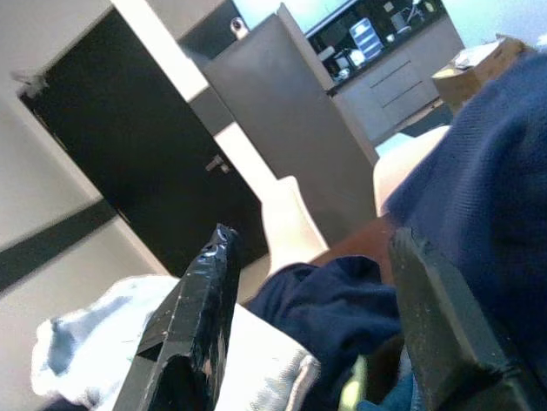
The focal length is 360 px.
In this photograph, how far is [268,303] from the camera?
0.308 metres

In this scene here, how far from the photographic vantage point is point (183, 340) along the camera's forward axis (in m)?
0.068

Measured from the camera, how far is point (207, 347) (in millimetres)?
75

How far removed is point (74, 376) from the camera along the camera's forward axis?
1.077 ft

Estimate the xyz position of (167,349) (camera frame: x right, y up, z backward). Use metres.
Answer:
(-0.020, -0.027, -0.066)

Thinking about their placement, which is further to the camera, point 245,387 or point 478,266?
point 245,387

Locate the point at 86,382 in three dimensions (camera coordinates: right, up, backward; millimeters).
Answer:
(-157, -149, -295)

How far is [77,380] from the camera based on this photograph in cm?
31.6

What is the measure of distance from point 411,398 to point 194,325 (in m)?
0.179

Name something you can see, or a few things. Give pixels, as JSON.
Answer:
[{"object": "dark doorway", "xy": [141, 162]}, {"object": "grey cabinet", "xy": [298, 128]}]

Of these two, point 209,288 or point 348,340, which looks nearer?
point 209,288

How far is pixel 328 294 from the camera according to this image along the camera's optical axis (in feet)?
0.991

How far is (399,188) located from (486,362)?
105 millimetres

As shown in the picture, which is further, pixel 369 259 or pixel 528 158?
pixel 369 259

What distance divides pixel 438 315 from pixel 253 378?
0.142m

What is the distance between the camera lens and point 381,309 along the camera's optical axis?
303mm

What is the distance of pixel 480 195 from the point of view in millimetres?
97
